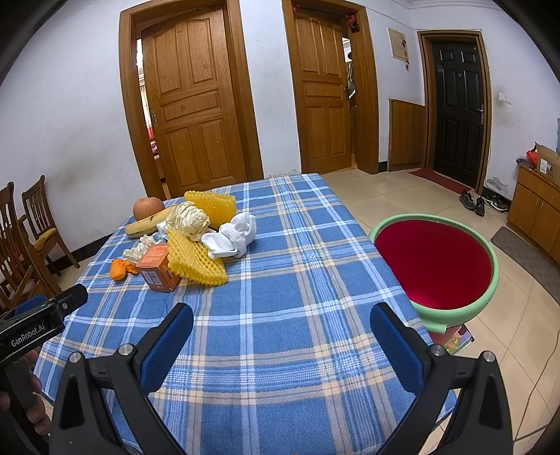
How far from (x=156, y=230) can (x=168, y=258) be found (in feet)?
0.705

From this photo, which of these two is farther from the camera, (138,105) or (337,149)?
(337,149)

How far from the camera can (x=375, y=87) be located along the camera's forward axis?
1.642 metres

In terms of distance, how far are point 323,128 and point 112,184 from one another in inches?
82.77

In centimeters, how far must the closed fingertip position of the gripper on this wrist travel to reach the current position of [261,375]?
8.4

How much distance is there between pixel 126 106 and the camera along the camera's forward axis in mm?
1028

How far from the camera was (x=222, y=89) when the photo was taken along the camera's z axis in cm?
143.0

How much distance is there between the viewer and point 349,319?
0.640ft

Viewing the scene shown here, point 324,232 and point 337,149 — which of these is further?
point 337,149

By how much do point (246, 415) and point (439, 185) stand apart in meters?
2.604

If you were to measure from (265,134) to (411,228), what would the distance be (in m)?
1.523

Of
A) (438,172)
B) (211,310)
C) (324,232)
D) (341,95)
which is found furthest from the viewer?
(438,172)

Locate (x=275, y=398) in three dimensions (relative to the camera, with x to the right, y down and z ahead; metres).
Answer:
(-0.004, 0.125, 0.140)

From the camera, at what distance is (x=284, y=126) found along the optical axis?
160.1 centimetres

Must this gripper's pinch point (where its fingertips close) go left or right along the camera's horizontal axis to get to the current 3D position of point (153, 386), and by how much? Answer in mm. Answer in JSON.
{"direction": "left", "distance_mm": 49}

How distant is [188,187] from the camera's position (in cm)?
189.1

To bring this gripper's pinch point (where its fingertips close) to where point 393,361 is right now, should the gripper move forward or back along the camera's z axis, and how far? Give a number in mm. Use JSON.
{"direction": "back", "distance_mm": 53}

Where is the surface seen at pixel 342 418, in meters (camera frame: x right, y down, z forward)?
(0.047, 0.134, 0.118)

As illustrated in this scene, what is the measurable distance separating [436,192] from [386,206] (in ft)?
2.590

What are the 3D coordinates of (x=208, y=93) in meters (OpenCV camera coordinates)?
(-0.620, -1.279, 1.435)

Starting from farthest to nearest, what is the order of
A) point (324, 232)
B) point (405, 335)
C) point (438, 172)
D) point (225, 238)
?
point (438, 172), point (324, 232), point (225, 238), point (405, 335)

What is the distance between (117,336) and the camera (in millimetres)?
190

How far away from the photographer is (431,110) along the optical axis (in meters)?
1.851

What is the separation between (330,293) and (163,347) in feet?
0.605

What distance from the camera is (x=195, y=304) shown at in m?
0.231

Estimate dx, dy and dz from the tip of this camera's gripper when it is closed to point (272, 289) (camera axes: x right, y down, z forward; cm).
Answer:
(-1.1, 1.7, 11.2)

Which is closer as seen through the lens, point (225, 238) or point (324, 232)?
point (225, 238)
